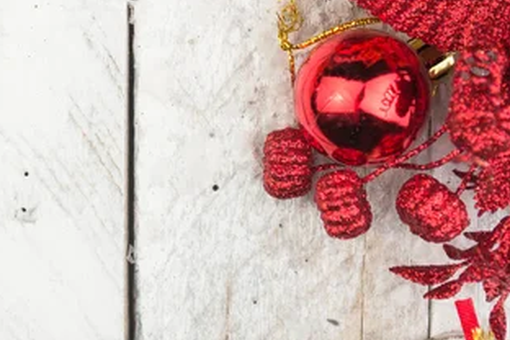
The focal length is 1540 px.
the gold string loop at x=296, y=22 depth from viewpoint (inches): 19
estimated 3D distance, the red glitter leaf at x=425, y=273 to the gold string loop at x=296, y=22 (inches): 3
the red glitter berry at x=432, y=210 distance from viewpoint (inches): 18
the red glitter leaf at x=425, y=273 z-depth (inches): 18
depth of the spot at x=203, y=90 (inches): 19
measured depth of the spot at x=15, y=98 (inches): 19
